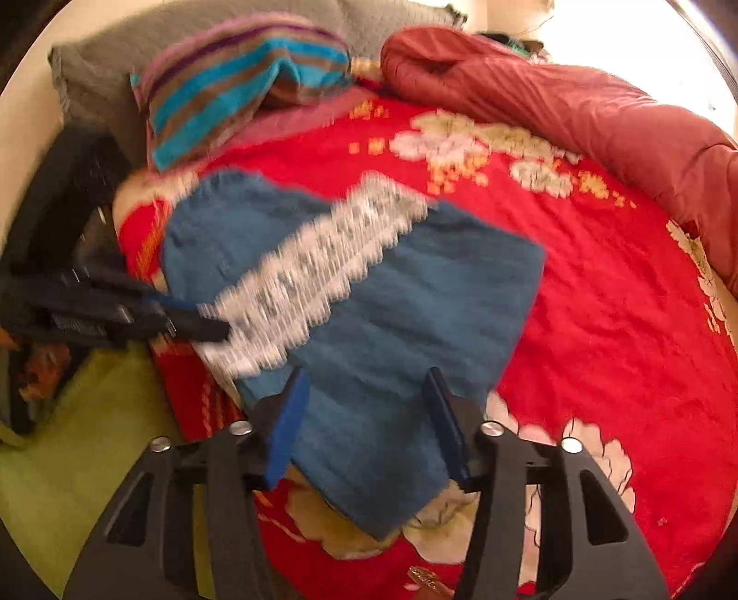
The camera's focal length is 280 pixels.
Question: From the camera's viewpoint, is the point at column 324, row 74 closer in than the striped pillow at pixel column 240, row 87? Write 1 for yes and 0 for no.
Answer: 0

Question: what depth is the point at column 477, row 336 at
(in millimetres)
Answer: 152

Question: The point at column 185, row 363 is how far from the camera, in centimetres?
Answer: 17.2

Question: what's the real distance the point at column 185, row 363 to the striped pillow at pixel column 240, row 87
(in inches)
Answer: 22.9

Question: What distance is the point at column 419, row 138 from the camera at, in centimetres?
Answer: 43.1

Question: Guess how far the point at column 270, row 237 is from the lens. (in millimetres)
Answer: 232

